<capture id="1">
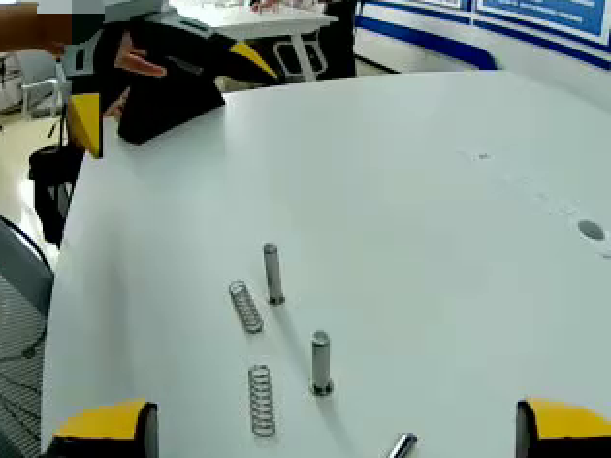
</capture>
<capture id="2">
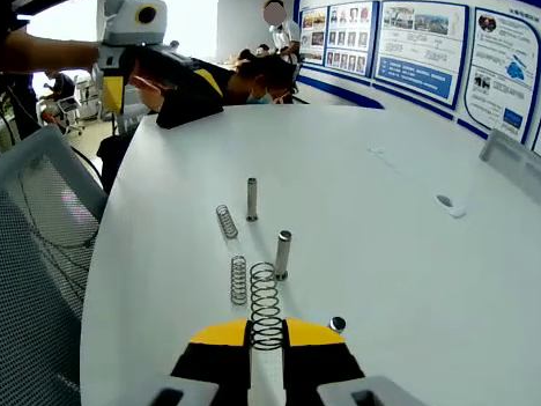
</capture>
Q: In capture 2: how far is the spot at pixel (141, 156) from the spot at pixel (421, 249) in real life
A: 55 cm
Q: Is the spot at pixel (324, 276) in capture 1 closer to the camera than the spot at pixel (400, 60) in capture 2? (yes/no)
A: yes
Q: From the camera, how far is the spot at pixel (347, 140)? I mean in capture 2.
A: 61 cm
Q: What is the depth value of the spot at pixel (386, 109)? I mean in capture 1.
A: 75 cm
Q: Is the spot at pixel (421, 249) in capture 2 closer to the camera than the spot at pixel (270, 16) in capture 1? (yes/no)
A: yes
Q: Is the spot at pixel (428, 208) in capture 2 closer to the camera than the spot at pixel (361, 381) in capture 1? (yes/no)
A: no
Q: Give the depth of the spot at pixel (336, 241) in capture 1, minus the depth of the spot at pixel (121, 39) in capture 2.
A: 22 cm
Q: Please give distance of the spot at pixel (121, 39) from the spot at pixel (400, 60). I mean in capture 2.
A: 280 cm
